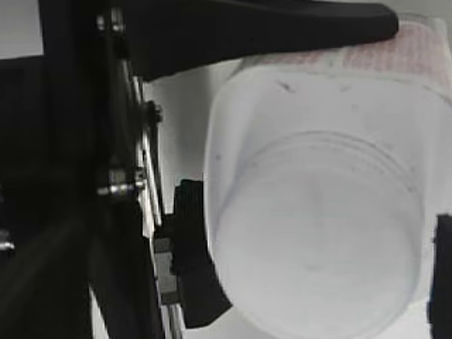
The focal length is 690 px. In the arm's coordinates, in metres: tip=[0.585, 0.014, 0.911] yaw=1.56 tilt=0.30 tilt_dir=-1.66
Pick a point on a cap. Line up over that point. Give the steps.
Cap: at (317, 249)
Spot straight below the gripper: (269, 254)
Offset right in the picture ≈ 0.009 m
Offset up in the picture ≈ 0.002 m
Picture right, in the arm's axes = (cos(yaw), sin(yaw)) = (cos(1.56), sin(1.56)) = (0.011, 1.000)
Picture up, in the arm's axes = (-sin(yaw), cos(yaw)) = (-1.000, 0.011)
Move = offset right * picture right + offset up * picture up = 0.009 * (0.011, 1.000) + 0.002 * (-1.000, 0.011) = (-0.002, 0.009) m
Goal = tip + move = (0.585, 0.014) + (-0.002, 0.009) = (0.583, 0.023) m
Length of the move = sqrt((-0.002)^2 + 0.009^2) = 0.009 m
Lined up before the move (within 0.02 m)? 0.009 < 0.02, so yes
